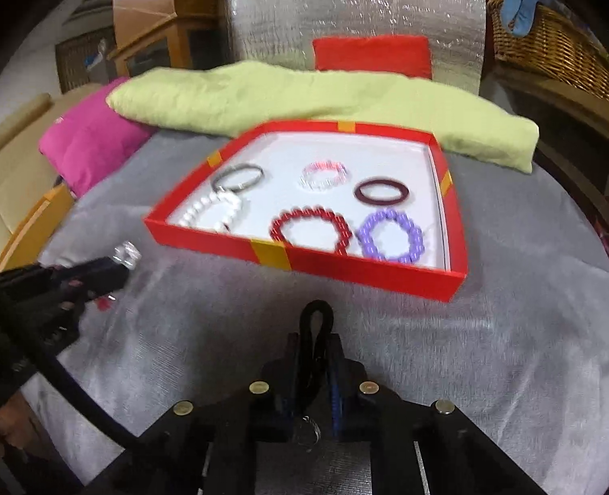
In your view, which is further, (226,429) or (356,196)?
(356,196)

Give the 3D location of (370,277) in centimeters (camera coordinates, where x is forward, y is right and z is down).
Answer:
(14.8, 4.1, 1.8)

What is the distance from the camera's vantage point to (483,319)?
129mm

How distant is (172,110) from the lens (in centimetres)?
37.2

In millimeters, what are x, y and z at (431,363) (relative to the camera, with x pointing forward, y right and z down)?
(115, 72, 64)

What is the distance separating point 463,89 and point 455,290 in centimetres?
91.7

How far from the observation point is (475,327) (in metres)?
0.13

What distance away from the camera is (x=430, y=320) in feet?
0.44

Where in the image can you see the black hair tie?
[315,322]

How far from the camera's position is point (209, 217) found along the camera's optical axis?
221 mm

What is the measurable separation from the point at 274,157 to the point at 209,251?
0.564ft

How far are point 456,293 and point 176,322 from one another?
0.643 ft

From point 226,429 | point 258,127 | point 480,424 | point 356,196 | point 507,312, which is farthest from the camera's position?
point 258,127

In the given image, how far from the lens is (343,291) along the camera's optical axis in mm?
155

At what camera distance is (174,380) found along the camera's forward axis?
120mm

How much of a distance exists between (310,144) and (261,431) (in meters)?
0.34

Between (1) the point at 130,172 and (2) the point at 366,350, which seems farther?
(1) the point at 130,172

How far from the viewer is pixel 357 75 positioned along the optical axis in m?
0.38
